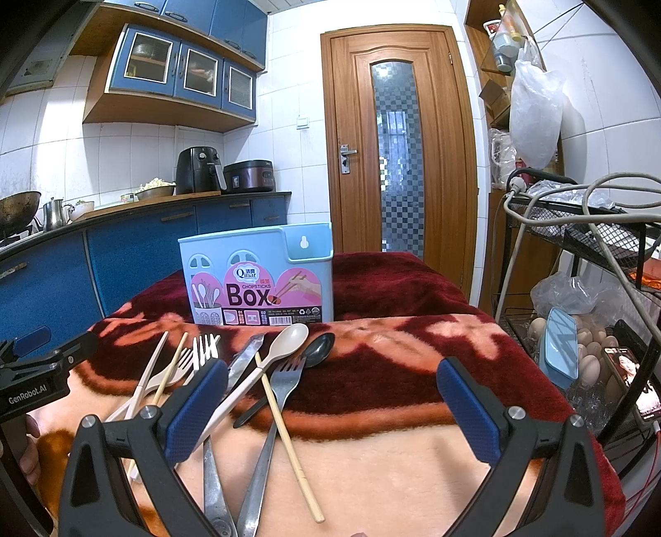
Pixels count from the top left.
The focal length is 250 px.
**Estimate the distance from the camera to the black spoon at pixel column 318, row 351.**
Roughly 8.3 inches from the viewpoint.

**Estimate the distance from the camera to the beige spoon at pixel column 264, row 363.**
Roughly 7.6 inches from the viewpoint.

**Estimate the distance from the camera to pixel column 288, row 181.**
Roughly 59.1 inches from the viewpoint.

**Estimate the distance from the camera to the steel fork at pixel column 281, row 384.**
Roughly 6.9 inches from the viewpoint.

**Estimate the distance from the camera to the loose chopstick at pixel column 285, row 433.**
Roughly 5.0 inches from the viewpoint.

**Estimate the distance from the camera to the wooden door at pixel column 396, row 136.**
Roughly 48.3 inches from the viewpoint.

